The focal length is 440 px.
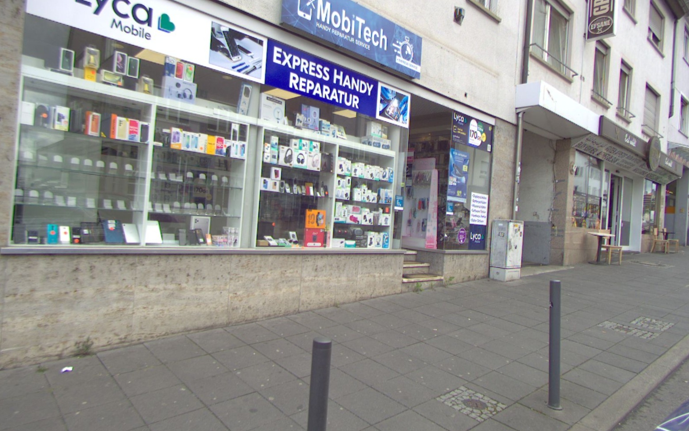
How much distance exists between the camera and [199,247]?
4.36 metres

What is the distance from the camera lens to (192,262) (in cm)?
425

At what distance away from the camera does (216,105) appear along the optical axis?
15.4 ft

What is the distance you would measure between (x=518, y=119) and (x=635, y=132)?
18.3 feet

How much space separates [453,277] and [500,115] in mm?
3124

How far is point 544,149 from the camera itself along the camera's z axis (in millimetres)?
11257

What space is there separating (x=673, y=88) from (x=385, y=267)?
55.9 feet

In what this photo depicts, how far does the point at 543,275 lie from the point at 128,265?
801 centimetres

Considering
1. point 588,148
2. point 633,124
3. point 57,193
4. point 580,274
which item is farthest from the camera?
point 633,124

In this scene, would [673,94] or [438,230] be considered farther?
[673,94]

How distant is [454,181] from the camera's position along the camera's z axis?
746 centimetres

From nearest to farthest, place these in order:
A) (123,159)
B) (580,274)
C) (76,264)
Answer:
1. (76,264)
2. (123,159)
3. (580,274)

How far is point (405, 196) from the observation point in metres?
6.66

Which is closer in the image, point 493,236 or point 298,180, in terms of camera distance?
point 298,180

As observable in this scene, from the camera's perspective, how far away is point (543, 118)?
9443 millimetres

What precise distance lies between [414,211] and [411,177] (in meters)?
0.62

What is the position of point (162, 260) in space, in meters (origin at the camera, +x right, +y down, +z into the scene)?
(-1.72, 0.41, 4.05)

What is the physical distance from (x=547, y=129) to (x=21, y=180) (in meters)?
10.1

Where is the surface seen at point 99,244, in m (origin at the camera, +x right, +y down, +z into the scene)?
(-2.18, 0.25, 3.77)

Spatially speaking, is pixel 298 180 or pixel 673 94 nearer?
pixel 298 180

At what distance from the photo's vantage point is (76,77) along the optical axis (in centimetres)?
363

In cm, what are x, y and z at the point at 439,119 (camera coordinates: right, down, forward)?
(210, -205, 982)

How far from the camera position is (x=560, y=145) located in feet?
36.0
